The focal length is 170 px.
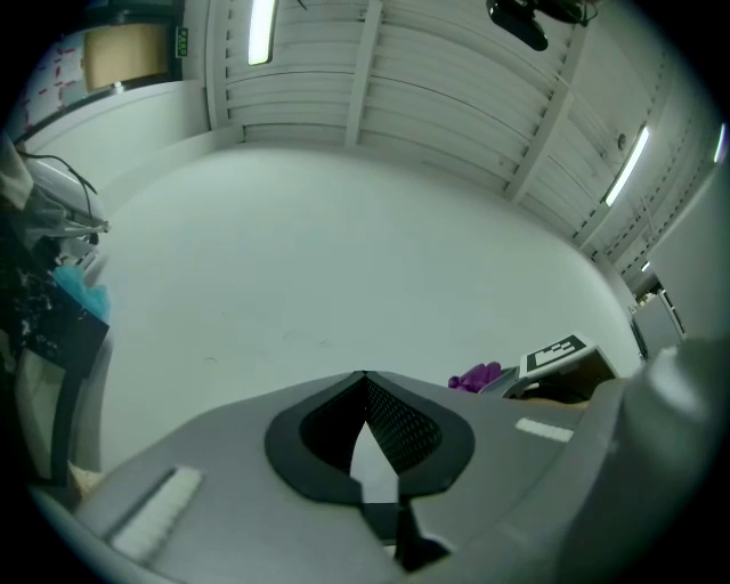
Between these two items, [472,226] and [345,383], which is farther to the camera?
[472,226]

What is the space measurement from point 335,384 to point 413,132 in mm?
2339

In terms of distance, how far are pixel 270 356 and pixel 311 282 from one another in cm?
18.1

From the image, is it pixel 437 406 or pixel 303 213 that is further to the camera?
pixel 303 213

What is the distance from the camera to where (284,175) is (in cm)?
75.9

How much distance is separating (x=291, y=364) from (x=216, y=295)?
0.235 meters

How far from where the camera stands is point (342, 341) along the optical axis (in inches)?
12.34

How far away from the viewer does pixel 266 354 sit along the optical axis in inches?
10.57

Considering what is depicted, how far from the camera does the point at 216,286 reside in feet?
1.057

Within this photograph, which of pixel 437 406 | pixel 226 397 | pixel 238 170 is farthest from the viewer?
pixel 238 170

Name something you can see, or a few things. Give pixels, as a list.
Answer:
- cloth (477, 375)

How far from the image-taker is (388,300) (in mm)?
391

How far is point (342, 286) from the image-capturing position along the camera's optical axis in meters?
0.391

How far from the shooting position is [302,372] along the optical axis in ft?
0.870

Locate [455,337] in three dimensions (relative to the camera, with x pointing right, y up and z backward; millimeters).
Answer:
(207, -109, -362)

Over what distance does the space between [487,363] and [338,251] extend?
46.9cm

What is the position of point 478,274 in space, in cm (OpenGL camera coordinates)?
(38.7, 5.3, -52.7)

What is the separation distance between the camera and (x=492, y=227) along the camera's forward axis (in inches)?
33.52
